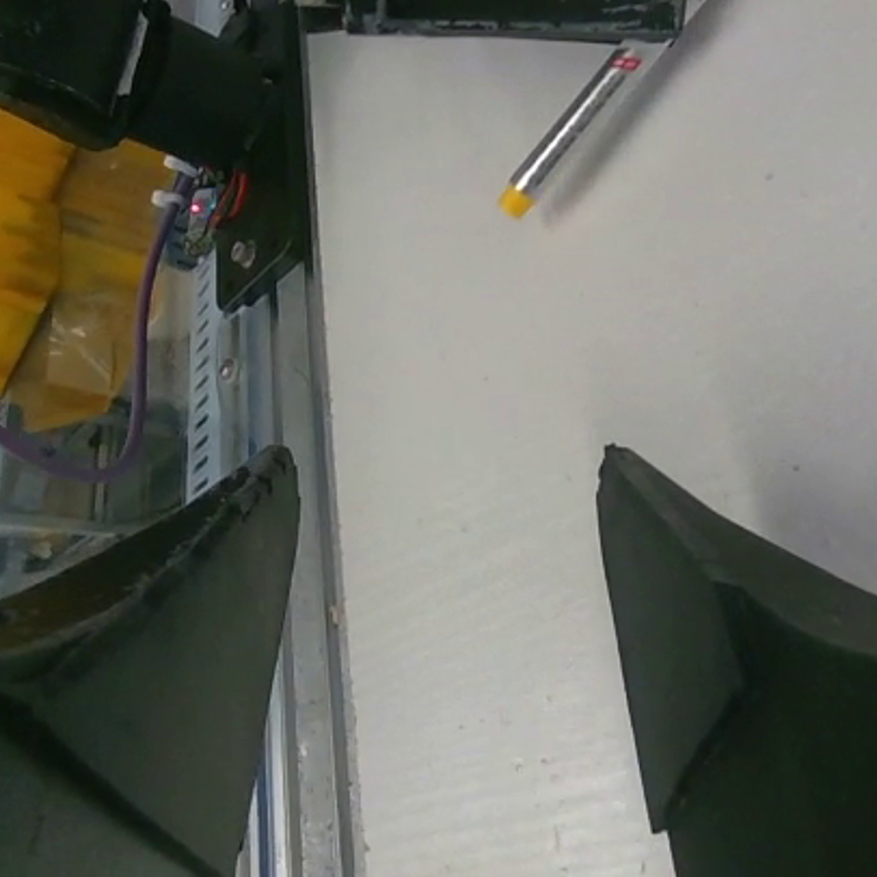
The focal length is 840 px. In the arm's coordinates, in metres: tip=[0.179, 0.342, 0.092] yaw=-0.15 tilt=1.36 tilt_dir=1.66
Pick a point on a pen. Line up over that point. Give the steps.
Pen: at (599, 89)
Spot straight below the gripper: (696, 520)
Gap right in the picture: about -0.006 m
Gap up in the picture: about 0.118 m
Picture right, in the arm's axes = (cos(yaw), sin(yaw)) = (cos(-0.15), sin(-0.15)) = (0.989, -0.149)
Picture up, in the arm's axes = (-sin(yaw), cos(yaw)) = (0.149, 0.989)
Move = gap right * picture right + gap up * picture up = -0.006 * (0.989, -0.149) + 0.118 * (0.149, 0.989) = (0.012, 0.118) m
Goal = tip + move = (0.179, 0.342) + (0.012, 0.118) = (0.191, 0.460) m
Distance to move = sqrt(0.012^2 + 0.118^2) = 0.119 m
Lined up before moving (within 0.02 m)? 0.119 >= 0.02, so no
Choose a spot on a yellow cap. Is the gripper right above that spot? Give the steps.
Yellow cap: at (519, 201)
Spot straight below the gripper: (696, 520)
Gap right in the picture: about -0.038 m
Gap up in the picture: about 0.096 m
Picture right, in the arm's axes = (cos(yaw), sin(yaw)) = (cos(-0.15), sin(-0.15)) = (0.989, -0.149)
Picture up, in the arm's axes = (-sin(yaw), cos(yaw)) = (0.149, 0.989)
Move = gap right * picture right + gap up * picture up = -0.038 * (0.989, -0.149) + 0.096 * (0.149, 0.989) = (-0.023, 0.101) m
Goal = tip + move = (0.179, 0.342) + (-0.023, 0.101) = (0.156, 0.443) m
Distance to move = sqrt((-0.023)^2 + 0.101^2) = 0.104 m
Lined up (within 0.02 m)? 0.104 >= 0.02, so no
